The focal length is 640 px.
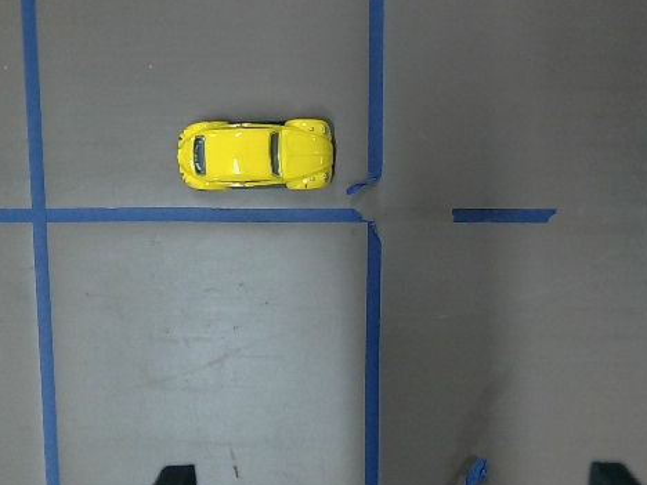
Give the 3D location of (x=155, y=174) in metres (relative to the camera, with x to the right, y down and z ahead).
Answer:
(-0.121, -0.049, 0.467)

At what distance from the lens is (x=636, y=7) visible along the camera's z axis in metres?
0.437

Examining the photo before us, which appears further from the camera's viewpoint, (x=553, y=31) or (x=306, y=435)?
(x=306, y=435)

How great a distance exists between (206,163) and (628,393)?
0.351 meters

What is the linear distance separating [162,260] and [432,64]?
0.241 metres

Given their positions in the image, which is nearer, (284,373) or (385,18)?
(385,18)

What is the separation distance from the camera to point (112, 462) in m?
0.495

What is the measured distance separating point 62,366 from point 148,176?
0.158m

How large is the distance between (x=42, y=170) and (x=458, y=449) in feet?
1.214

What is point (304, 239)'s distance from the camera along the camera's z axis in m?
0.468

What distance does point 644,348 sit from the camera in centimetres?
46.7

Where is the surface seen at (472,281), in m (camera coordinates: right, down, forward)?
(0.109, 0.028, 0.467)

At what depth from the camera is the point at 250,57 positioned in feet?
1.488

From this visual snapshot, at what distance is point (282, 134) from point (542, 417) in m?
0.285

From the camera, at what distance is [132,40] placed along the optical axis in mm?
454

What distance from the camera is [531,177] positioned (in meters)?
0.455

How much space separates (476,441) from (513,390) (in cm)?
4.9

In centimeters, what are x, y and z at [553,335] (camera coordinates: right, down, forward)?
(17.1, 6.9, 46.9)

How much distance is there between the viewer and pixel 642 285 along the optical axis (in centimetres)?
46.2

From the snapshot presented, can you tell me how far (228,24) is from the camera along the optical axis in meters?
0.451

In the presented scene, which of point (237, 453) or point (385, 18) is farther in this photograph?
point (237, 453)
